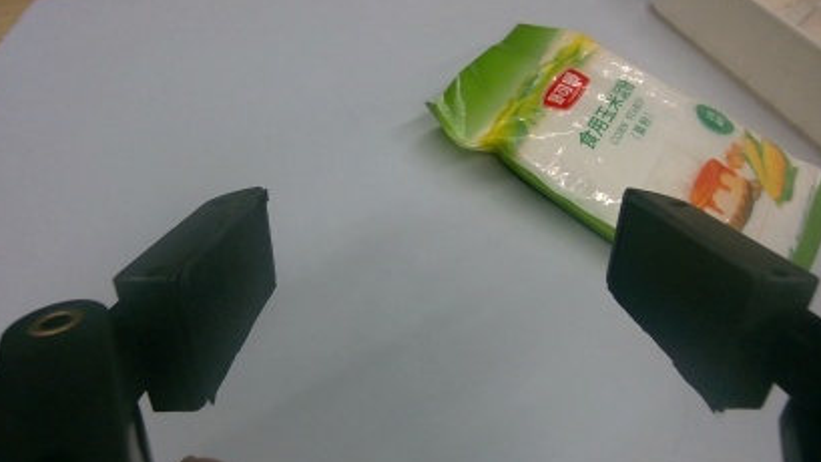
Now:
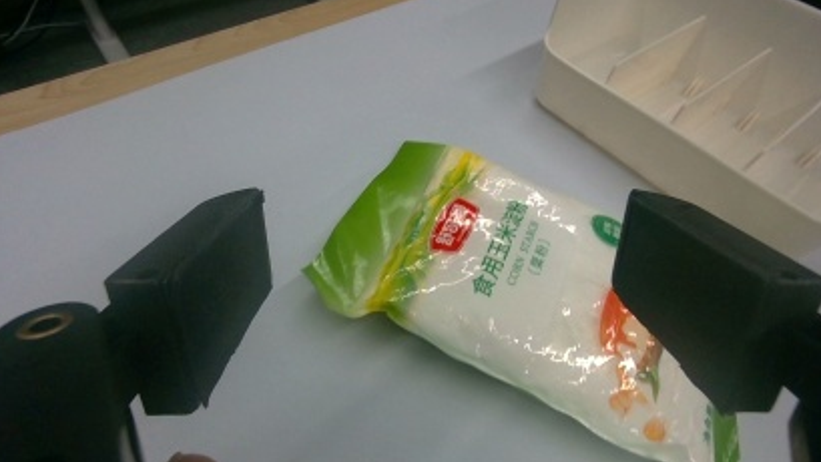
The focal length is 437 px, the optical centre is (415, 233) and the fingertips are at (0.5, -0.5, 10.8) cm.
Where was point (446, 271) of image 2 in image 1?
[555, 123]
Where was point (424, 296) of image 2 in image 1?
[534, 140]
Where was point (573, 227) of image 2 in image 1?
[677, 109]
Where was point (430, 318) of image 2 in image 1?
[538, 158]
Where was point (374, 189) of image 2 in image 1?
[491, 54]
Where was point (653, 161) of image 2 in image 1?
[766, 68]
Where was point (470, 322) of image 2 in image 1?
[574, 166]
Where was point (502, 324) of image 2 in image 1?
[603, 172]
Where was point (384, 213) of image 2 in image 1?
[500, 73]
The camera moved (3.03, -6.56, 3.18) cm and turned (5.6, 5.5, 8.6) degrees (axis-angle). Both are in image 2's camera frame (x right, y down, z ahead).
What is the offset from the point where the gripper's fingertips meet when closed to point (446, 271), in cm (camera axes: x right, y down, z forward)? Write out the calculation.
Match in image 1: (555, 123)
Lens distortion: small
Corrected for the turn = (555, 123) rotated by (-5.6, -5.5, -8.6) degrees = (494, 154)
Disparity in y = 154 - 271 = -117 px
Pixels from centre = 154 - 233 = -79 px
Depth = (focal length * move down - pixels from centre * move ahead) / disparity = (437 * (-6.56) - (-79) * 3.18) / (-117) = (-2866.72 - (-251.22)) / (-117) = -2615.5 / (-117) = 22.4 cm
Right of the camera = (x - centre x) * depth / focal length = (446 - 415) * 22.4 / 437 = 1.6 cm
Down from the camera = (y - centre y) * depth / focal length = (271 - 233) * 22.4 / 437 = 1.9 cm
From the fingertips = (right, down, depth) - fingertips = (1.6, 1.9, 22.4) - (0.5, -0.5, 10.8) = (1.1, 2.4, 11.6) cm
Between the fingers? no
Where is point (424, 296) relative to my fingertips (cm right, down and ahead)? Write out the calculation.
Match in image 1: (534, 140)
Lens distortion: small
Corrected for the turn = (534, 140) rotated by (-5.6, -5.5, -8.6) degrees = (477, 172)
Disparity in y = 172 - 296 = -124 px
Pixels from centre = 172 - 233 = -61 px
Depth = (focal length * move down - pixels from centre * move ahead) / disparity = (437 * (-6.56) - (-61) * 3.18) / (-124) = (-2866.72 - (-193.98)) / (-124) = -2672.74 / (-124) = 21.6 cm
Right of the camera = (x - centre x) * depth / focal length = (424 - 415) * 21.6 / 437 = 0.4 cm
Down from the camera = (y - centre y) * depth / focal length = (296 - 233) * 21.6 / 437 = 3.1 cm
From the fingertips = (right, down, depth) - fingertips = (0.4, 3.1, 21.6) - (0.5, -0.5, 10.8) = (-0.1, 3.6, 10.8) cm
Between the fingers? no
